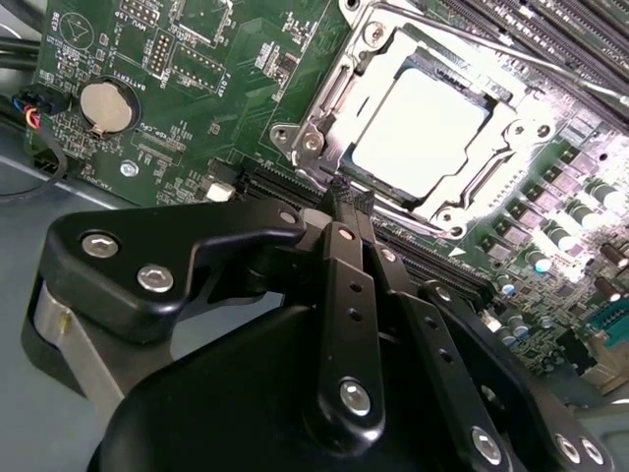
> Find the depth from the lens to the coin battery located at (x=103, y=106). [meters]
Roughly 0.153 m.
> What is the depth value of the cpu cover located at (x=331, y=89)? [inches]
Roughly 5.8 in.
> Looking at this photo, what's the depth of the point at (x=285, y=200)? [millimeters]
Roughly 177 mm.
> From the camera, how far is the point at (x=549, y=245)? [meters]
Roughly 0.188 m.
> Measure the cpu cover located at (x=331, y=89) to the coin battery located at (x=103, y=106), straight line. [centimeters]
Roughly 9.0 cm.
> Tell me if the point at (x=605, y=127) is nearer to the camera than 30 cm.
Yes.
